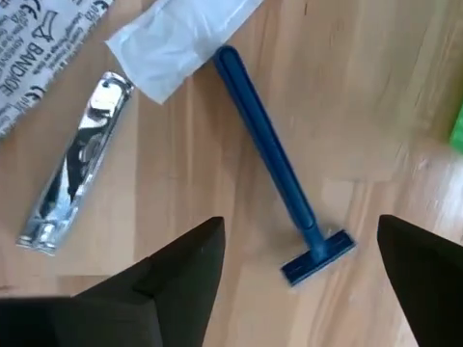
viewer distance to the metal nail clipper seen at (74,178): 12.5 cm.
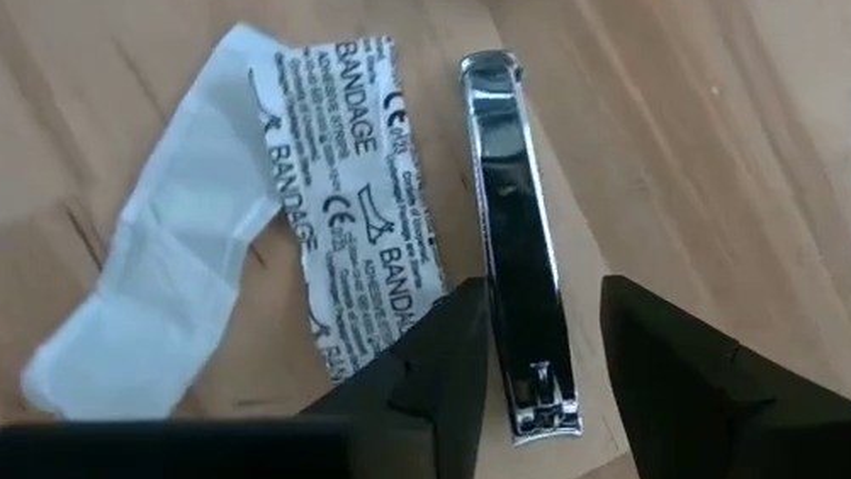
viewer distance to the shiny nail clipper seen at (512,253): 11.0 cm.
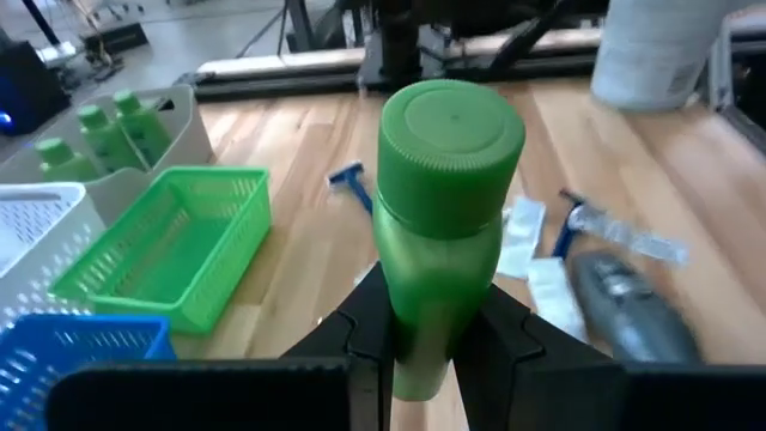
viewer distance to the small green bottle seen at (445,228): 6.3 cm.
